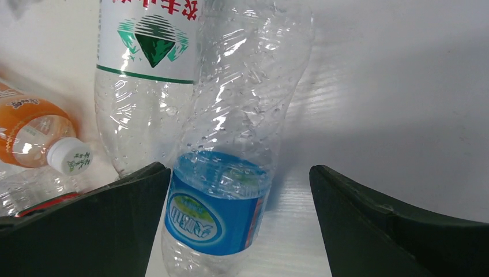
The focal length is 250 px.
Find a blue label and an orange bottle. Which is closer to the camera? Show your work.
Blue label: pixel (211, 222), depth ≈ 13.4 cm
Orange bottle: pixel (40, 142), depth ≈ 21.0 cm
Depths: 13.4 < 21.0
Closer to the camera: blue label
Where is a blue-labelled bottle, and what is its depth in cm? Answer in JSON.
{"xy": [255, 34], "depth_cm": 16.6}
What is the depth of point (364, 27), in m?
0.144
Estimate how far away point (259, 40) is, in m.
0.166
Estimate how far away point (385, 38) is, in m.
0.141
